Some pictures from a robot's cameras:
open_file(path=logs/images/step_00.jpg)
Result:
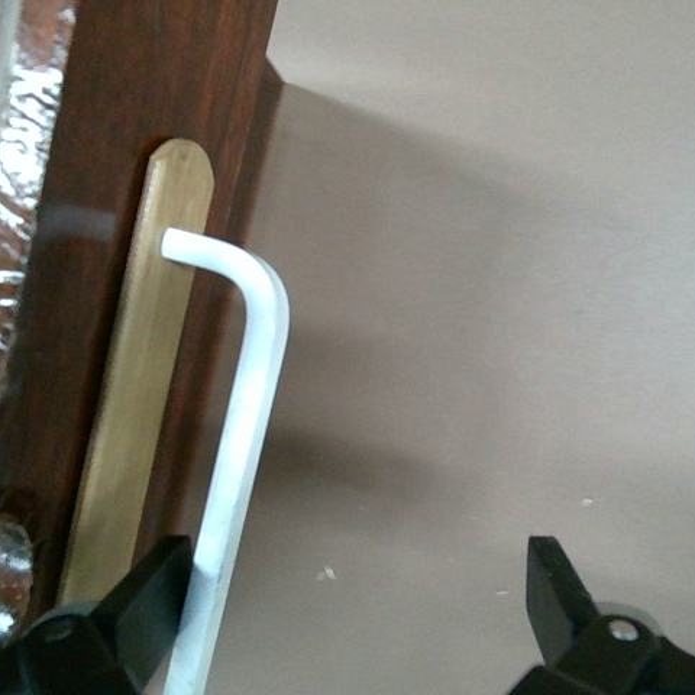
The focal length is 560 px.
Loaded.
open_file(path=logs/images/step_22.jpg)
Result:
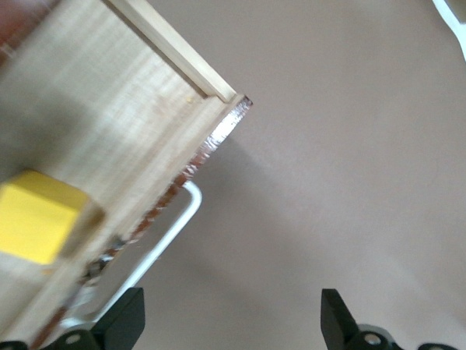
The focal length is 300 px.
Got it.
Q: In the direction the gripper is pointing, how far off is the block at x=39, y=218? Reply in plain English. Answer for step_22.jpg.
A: Around 6.0 cm to go.
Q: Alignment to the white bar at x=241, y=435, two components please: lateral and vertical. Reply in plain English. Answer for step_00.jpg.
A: Move 2.7 cm to the left and 4.5 cm up to align with the white bar at x=241, y=435.
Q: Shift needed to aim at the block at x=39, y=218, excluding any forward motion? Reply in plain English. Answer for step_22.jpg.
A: 14.7 cm to the left and 3.6 cm up.
